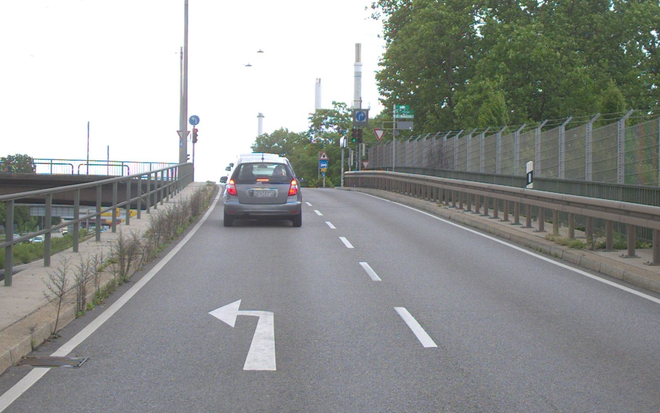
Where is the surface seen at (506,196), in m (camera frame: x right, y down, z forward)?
(4.08, -0.24, 31.01)

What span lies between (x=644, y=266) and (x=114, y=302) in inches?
308

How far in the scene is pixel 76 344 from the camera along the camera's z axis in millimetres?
11616

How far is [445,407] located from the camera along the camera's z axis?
889 centimetres

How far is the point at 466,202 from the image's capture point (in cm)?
3830

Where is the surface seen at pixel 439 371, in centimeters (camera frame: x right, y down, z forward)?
(85, 128, 1048)

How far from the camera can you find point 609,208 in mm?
21260

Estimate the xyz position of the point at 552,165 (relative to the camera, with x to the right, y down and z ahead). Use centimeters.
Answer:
(516, -94, 3125)

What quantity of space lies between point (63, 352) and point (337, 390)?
9.21 ft

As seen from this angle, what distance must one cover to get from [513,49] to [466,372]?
157 ft

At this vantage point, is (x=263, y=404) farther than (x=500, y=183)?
No

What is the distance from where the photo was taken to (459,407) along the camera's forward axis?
880 centimetres

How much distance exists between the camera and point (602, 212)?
71.8 feet

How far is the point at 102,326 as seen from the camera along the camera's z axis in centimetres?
1276

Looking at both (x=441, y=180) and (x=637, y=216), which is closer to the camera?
(x=637, y=216)

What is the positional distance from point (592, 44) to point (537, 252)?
141 ft

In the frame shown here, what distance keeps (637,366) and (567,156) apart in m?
19.0

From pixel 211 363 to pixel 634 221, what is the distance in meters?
10.7

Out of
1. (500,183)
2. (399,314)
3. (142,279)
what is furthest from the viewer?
(500,183)

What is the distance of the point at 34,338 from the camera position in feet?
36.2

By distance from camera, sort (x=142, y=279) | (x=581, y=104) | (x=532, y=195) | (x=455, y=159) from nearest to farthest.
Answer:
(x=142, y=279), (x=532, y=195), (x=455, y=159), (x=581, y=104)

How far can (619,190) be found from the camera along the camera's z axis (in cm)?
2374

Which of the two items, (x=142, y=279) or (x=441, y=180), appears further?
(x=441, y=180)
